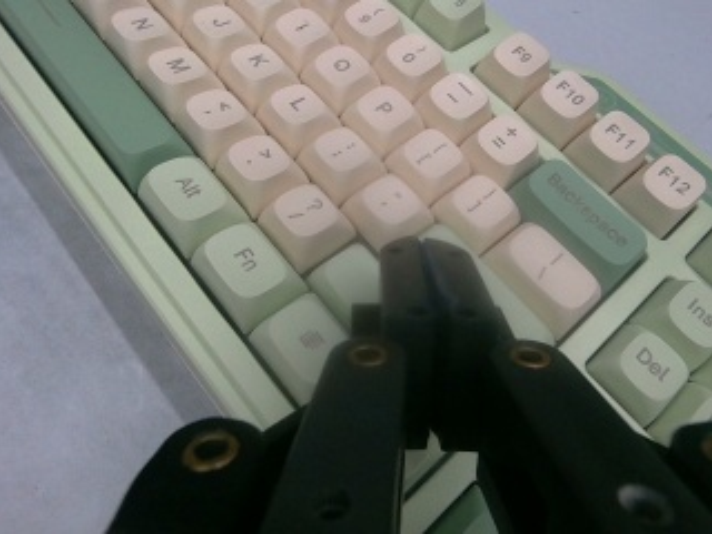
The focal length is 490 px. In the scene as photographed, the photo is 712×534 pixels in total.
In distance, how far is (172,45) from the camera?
13.6 centimetres

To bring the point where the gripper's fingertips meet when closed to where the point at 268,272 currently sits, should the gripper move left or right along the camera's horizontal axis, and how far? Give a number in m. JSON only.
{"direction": "left", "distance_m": 0.034}

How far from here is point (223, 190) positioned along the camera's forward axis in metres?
0.117

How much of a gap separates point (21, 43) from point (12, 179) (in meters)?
0.038

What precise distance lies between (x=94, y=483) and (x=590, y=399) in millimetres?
105

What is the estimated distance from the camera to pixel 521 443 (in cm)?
6.1

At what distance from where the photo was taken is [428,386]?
7.8 cm

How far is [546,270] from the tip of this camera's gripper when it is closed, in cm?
3.2

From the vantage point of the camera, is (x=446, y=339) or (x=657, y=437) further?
(x=657, y=437)

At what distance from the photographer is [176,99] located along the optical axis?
0.128m

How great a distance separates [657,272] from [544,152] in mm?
45

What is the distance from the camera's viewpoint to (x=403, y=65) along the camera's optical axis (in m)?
0.138

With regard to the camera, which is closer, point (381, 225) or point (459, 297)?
point (459, 297)

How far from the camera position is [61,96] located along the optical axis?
132 millimetres

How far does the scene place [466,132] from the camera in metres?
0.133

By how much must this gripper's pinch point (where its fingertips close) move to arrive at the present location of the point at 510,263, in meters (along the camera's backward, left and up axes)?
(-0.004, -0.023, 0.007)

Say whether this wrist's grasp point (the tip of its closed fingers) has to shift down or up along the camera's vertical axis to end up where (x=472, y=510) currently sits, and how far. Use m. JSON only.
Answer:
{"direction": "down", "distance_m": 0.042}

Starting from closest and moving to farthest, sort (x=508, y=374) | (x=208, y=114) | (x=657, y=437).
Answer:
(x=508, y=374) < (x=657, y=437) < (x=208, y=114)

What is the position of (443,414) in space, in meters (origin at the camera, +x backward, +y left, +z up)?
(-0.078, -0.014, -0.024)

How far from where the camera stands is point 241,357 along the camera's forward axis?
105 millimetres

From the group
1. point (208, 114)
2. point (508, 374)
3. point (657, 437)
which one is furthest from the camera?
point (208, 114)

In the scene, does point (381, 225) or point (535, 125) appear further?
point (535, 125)

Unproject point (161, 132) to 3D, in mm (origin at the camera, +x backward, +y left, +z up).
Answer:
(-122, 48, 33)

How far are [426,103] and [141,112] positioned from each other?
2.95 inches

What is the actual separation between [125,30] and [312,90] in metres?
0.053

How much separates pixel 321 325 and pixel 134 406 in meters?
0.052

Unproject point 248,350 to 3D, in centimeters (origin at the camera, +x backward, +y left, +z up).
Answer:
(-10.6, 2.3, -1.8)
